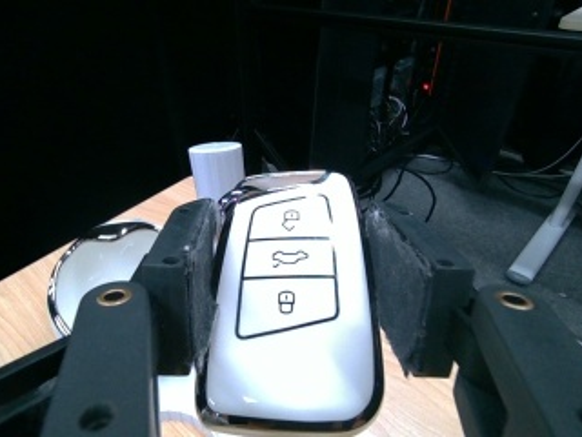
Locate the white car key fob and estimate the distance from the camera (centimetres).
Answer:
[291, 319], 9 centimetres
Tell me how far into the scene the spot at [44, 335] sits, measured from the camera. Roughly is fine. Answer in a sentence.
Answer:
The z-distance from the camera to the spot at [44, 335] is 39 centimetres.
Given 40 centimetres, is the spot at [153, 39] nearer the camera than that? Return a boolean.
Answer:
false
